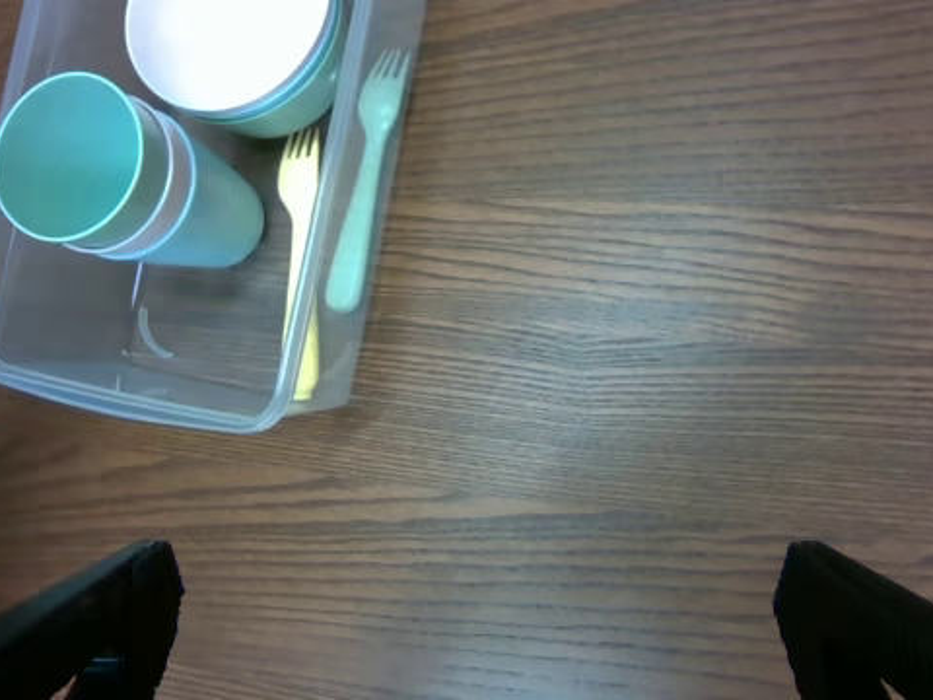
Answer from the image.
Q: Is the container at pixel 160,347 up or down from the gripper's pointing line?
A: It's down.
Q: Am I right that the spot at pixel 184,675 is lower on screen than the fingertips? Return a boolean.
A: True.
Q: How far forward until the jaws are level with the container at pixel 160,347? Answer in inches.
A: About 11.3 inches along the axis.
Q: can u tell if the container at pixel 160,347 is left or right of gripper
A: Pretty sure it's left.
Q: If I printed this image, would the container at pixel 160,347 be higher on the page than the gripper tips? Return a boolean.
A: True.
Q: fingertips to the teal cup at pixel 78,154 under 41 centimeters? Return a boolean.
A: True
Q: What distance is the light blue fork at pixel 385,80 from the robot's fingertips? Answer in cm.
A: Looks like 28.3 centimeters.
